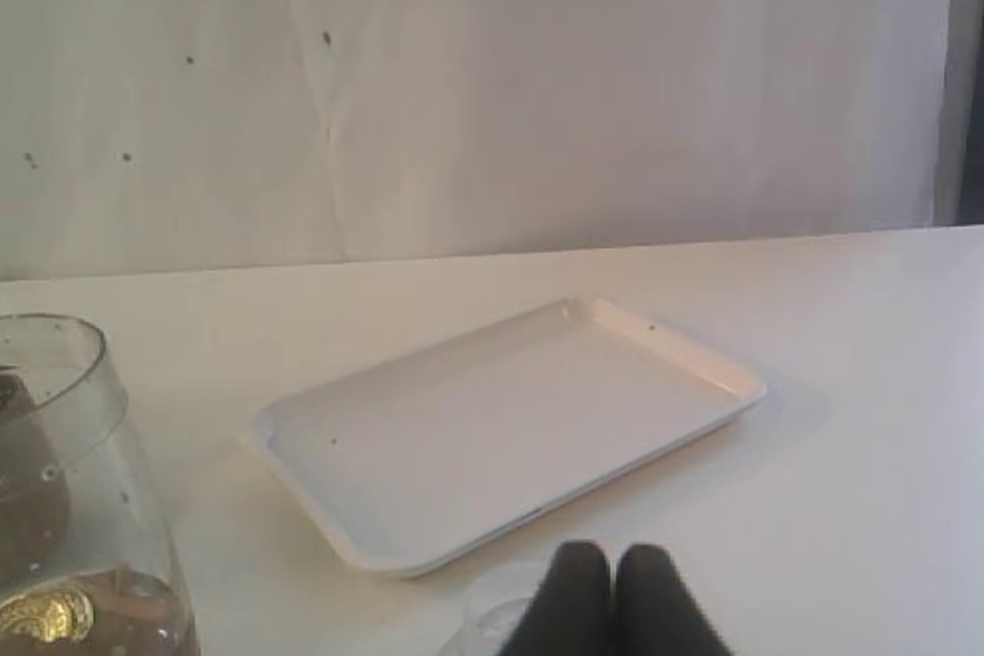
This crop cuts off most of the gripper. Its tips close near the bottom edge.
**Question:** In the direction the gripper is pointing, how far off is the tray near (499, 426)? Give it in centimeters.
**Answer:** 37.9

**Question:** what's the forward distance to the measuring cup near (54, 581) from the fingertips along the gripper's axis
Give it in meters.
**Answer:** 0.136

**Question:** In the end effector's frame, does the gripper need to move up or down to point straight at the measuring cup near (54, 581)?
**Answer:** down

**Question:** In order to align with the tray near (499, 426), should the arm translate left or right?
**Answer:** left

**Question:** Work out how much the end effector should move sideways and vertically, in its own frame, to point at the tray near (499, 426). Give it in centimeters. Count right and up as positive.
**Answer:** (-4.9, -13.2)

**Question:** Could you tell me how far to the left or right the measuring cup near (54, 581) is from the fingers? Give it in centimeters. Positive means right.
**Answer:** -14.9

